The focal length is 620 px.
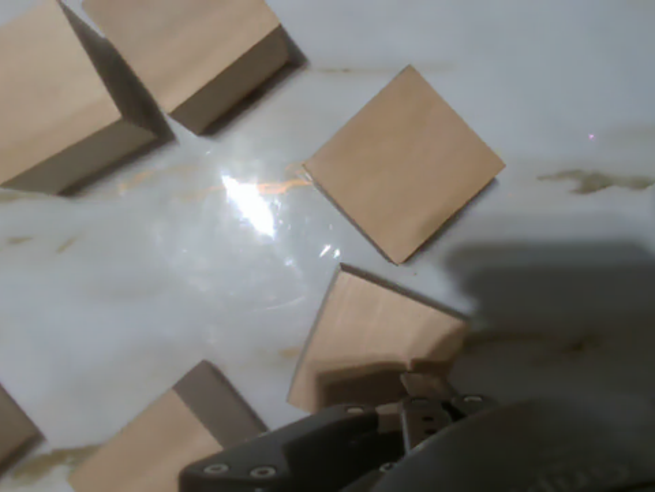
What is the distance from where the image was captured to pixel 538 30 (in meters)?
0.307

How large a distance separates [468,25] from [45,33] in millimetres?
194

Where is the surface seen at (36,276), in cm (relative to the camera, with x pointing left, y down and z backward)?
(14.9, 1.6, -31.4)

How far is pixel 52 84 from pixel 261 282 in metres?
0.130

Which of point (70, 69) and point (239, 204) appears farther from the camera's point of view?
point (239, 204)

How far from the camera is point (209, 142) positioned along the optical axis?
311 millimetres

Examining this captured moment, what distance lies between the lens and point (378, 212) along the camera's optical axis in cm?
25.3

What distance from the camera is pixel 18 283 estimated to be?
1.030ft

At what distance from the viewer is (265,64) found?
286 mm

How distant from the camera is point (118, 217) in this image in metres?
0.313

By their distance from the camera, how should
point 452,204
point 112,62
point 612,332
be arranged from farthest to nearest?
point 612,332 > point 112,62 > point 452,204

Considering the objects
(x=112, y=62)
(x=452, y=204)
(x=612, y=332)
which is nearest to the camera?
(x=452, y=204)

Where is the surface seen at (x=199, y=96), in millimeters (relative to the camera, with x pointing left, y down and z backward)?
(54, -63, -262)

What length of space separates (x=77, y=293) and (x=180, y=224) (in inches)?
2.50

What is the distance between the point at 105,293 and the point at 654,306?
0.903ft

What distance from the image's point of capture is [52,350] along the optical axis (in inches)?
12.39

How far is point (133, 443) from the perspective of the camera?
0.843 feet

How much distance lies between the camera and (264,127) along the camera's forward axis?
1.019ft

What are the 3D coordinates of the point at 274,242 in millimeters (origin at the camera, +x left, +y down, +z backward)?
(27, -2, -312)

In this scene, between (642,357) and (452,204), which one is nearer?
(452,204)

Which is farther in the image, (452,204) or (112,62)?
(112,62)

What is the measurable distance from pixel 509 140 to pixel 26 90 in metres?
0.221
